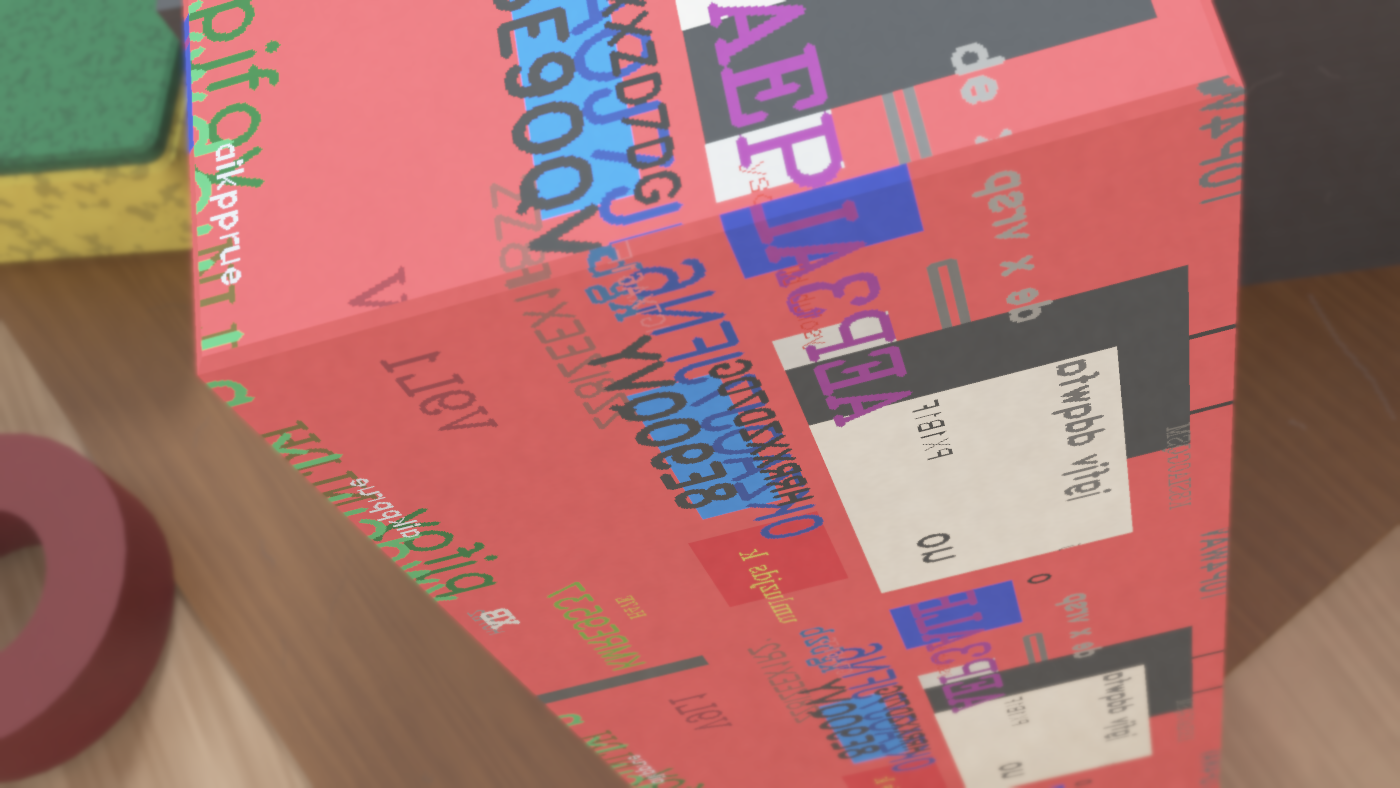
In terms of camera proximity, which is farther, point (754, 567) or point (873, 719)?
point (873, 719)

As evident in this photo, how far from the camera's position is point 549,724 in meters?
0.326

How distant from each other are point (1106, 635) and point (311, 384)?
4.09 inches

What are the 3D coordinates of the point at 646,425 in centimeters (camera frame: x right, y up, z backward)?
(-0.4, -0.2, -14.0)

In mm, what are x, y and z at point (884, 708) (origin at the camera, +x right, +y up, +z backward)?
(21, -35, -208)

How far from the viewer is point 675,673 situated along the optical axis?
18.8 centimetres

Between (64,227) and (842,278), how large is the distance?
29.6 cm

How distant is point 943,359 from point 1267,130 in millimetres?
169

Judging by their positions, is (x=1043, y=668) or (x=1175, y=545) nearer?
(x=1175, y=545)

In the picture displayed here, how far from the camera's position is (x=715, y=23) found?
125 millimetres

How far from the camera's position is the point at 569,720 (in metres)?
0.195

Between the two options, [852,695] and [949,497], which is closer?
[949,497]

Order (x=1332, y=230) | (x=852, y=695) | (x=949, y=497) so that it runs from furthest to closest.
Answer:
1. (x=1332, y=230)
2. (x=852, y=695)
3. (x=949, y=497)

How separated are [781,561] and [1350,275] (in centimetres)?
19.6

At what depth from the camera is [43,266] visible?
1.310 ft

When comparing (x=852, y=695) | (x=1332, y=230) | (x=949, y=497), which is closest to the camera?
(x=949, y=497)

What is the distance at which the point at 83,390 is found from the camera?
38.2cm

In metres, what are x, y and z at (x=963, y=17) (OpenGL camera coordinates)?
(0.017, 0.024, -0.121)

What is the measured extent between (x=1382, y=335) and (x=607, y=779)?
0.154 m

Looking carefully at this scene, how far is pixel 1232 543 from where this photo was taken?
1.021ft

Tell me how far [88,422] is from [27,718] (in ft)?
0.235

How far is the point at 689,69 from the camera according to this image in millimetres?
124

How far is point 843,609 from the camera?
0.590 feet
